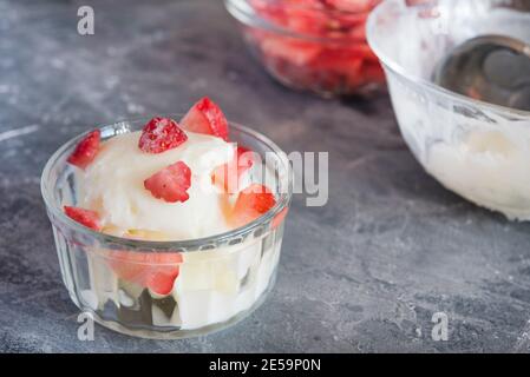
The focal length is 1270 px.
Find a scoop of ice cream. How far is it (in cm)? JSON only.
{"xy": [139, 204], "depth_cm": 51.7}
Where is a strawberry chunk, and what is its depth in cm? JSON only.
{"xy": [146, 269], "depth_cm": 50.8}
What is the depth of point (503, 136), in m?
0.574
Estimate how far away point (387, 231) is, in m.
0.604
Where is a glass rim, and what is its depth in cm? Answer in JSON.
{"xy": [168, 244], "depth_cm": 50.4}
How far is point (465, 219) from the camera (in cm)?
61.4
